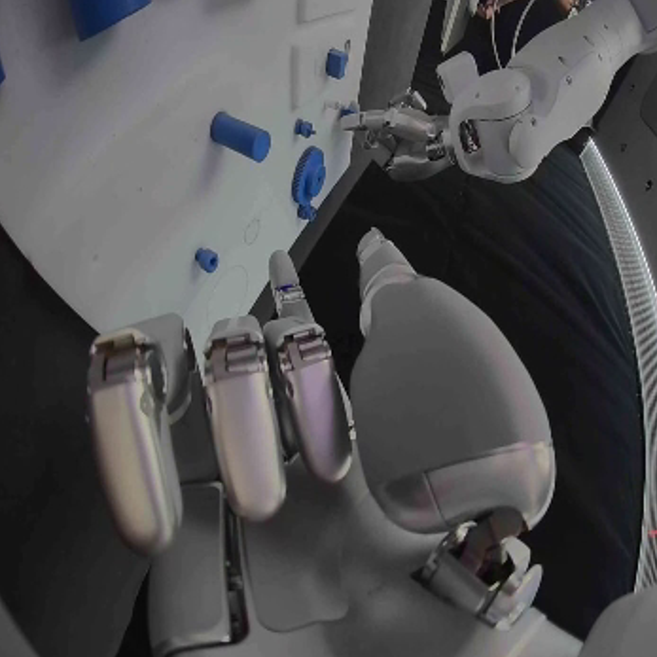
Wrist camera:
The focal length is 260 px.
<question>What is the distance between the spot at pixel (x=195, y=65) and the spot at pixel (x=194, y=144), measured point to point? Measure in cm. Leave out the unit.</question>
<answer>3.7</answer>
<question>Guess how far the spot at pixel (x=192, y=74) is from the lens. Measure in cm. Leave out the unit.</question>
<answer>10.1</answer>
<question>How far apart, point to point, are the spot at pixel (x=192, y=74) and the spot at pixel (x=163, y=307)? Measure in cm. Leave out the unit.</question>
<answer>11.9</answer>
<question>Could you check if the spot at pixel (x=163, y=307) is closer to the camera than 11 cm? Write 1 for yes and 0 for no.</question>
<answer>0</answer>
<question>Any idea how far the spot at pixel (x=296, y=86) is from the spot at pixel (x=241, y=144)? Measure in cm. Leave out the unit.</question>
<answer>10.8</answer>
